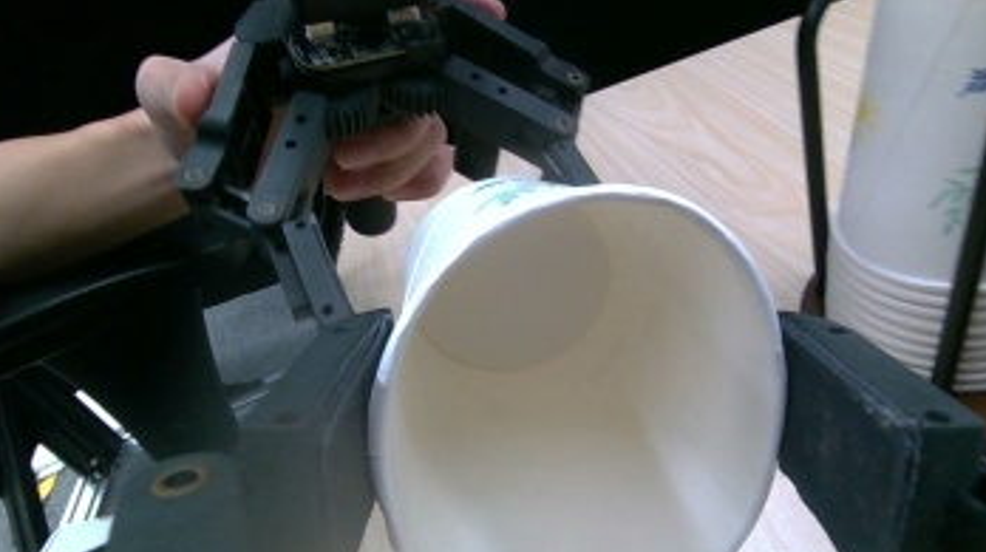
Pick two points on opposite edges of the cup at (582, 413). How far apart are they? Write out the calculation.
Physical span ≈ 6.0 cm
Edges: (372, 401), (779, 425)
Span in the image = sqrt((779 - 372)^2 + (425 - 401)^2) = 408 px
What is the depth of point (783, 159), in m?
0.346
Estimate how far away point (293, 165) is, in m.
0.172
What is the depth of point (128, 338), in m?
0.381
